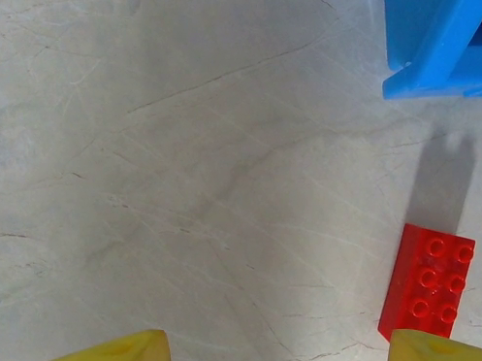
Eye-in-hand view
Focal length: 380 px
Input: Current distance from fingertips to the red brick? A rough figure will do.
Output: ~12 centimeters
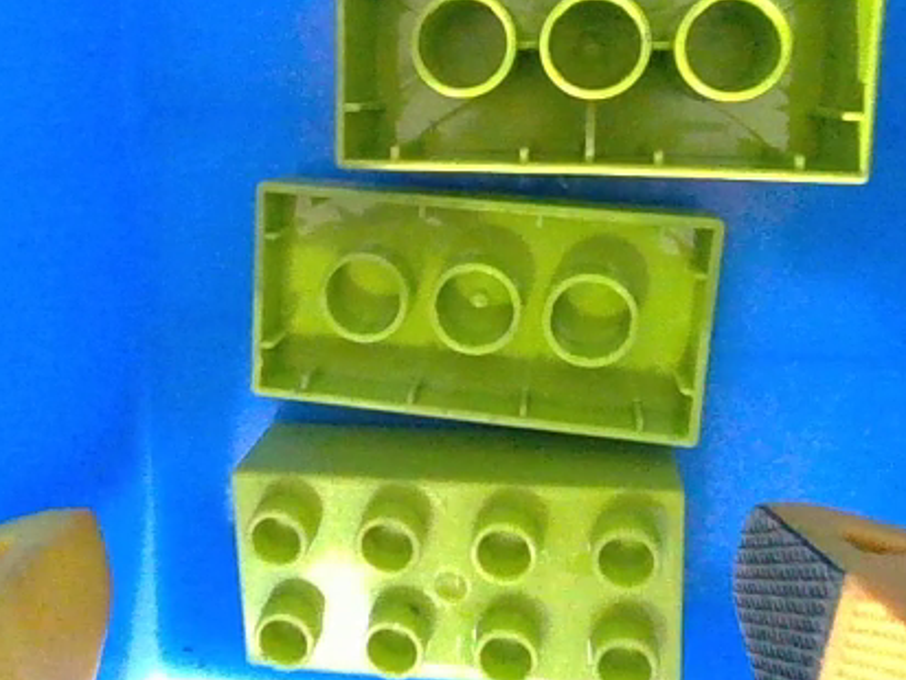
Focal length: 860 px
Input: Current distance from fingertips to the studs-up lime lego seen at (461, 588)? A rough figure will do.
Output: ~3 centimeters
